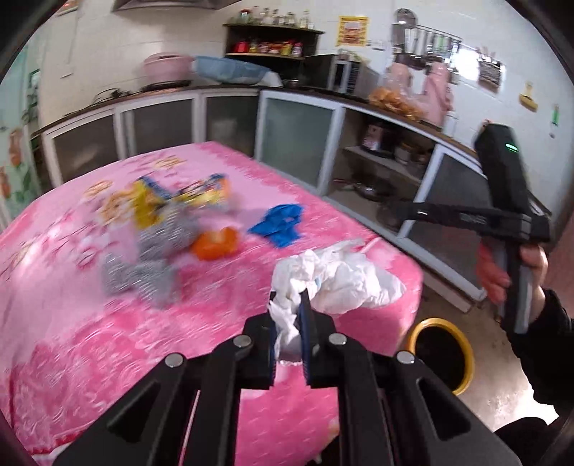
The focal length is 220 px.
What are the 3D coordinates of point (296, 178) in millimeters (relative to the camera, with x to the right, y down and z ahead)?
(63, -425, 1377)

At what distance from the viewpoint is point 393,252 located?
1.149ft

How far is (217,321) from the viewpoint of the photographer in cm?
20.3

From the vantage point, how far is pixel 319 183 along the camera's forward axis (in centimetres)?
126.0

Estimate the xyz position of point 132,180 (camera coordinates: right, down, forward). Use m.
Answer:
(-0.356, -0.147, 0.403)

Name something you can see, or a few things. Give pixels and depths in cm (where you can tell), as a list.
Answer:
- yellow-rimmed bin [441, 355]: 54.5 cm
- blue glove [280, 222]: 32.7 cm
- crumpled white tissue wad [341, 276]: 13.2 cm
- pink flowered table [72, 287]
- orange wrapper [215, 244]: 26.6 cm

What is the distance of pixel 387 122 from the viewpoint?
1.089m

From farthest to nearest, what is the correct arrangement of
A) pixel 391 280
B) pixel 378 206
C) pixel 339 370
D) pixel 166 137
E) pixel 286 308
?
pixel 378 206 > pixel 166 137 > pixel 391 280 > pixel 286 308 > pixel 339 370

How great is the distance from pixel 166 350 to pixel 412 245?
1147 mm

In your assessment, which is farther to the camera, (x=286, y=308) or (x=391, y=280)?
(x=391, y=280)

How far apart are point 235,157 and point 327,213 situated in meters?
0.332

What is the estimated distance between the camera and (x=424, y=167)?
956 millimetres

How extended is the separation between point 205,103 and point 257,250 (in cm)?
121.0

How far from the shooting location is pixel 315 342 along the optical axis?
0.255ft

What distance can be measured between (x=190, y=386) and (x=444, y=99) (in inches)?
54.89

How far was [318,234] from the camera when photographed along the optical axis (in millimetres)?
345

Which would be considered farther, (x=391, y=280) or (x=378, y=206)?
(x=378, y=206)

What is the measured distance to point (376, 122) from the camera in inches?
43.19
